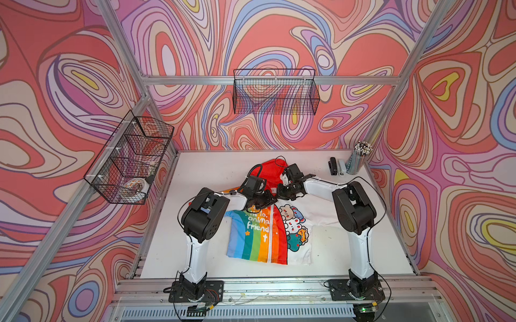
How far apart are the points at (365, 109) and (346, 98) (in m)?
0.13
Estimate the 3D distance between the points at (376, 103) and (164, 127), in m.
1.06
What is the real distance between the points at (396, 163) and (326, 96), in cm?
47.2
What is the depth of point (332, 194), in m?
0.58
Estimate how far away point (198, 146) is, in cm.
124.6
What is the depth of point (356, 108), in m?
1.04
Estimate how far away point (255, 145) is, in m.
1.24
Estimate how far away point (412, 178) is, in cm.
86.7
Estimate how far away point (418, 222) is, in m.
0.83
